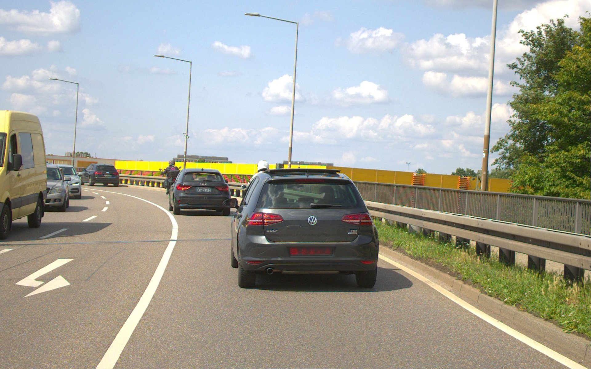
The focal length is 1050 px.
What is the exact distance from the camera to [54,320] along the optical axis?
33.9 ft

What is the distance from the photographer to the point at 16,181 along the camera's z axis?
2079 centimetres

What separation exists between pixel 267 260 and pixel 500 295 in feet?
8.65

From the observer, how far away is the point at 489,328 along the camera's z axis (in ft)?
32.9

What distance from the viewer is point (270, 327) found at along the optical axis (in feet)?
32.8

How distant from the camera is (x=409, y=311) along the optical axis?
1162 cm

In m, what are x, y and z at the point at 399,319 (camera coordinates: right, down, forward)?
(1.06, 1.38, 10.47)

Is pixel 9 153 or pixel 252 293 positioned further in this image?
pixel 9 153

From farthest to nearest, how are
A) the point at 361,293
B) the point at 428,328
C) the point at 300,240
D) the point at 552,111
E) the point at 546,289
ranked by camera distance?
the point at 552,111 → the point at 361,293 → the point at 300,240 → the point at 546,289 → the point at 428,328

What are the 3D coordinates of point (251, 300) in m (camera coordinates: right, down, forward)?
(-0.48, 1.36, 12.04)

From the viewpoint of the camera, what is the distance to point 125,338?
9.30 metres

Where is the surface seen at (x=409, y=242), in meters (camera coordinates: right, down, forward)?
(2.01, 1.07, 18.32)

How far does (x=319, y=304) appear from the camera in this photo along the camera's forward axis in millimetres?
11674

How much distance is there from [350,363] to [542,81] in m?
21.2

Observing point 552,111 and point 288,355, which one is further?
point 552,111

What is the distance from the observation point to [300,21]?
2012 inches

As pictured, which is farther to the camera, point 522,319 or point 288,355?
point 522,319

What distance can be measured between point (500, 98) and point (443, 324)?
17086 mm

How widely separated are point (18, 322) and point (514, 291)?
5.10 meters

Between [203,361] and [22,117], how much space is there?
14918 mm

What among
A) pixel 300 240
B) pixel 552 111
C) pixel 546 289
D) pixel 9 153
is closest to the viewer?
pixel 546 289

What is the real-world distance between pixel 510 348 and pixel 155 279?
626 centimetres

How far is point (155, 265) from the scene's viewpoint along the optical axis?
1592cm
